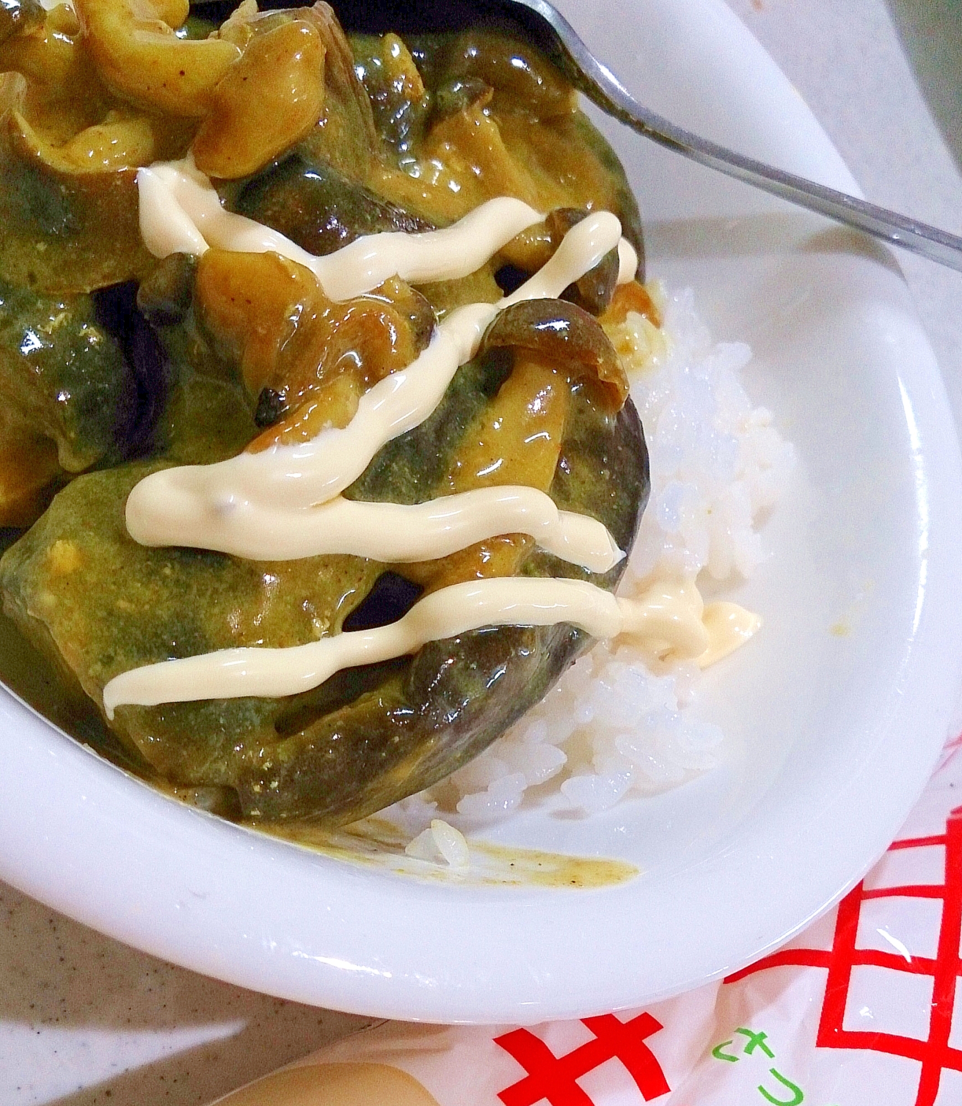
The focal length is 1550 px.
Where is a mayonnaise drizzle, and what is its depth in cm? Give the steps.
Position in the image: (334, 460)
Edges: (139, 172), (679, 655)
Apparent size = √((679 - 139)² + (655 - 172)²) = 724 px
Real size ≈ 12.4 cm
Depth = focal length × real size / apparent size = 1550 × 12.4 / 724 = 26.5 cm
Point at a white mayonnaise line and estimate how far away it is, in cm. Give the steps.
Position in the image: (418, 630)
Edges: (104, 688), (697, 595)
Apparent size = √((697 - 104)² + (688 - 595)²) = 600 px
Real size ≈ 10.2 cm
Depth = focal length × real size / apparent size = 1550 × 10.2 / 600 = 26.3 cm
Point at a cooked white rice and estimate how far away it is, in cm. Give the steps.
Position in the image: (677, 537)
Edges: (433, 847), (743, 347)
Apparent size = √((743 - 433)² + (847 - 347)²) = 588 px
Real size ≈ 12.9 cm
Depth = focal length × real size / apparent size = 1550 × 12.9 / 588 = 34.0 cm
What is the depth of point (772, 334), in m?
0.38
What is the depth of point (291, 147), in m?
0.27
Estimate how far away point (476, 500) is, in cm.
26.8
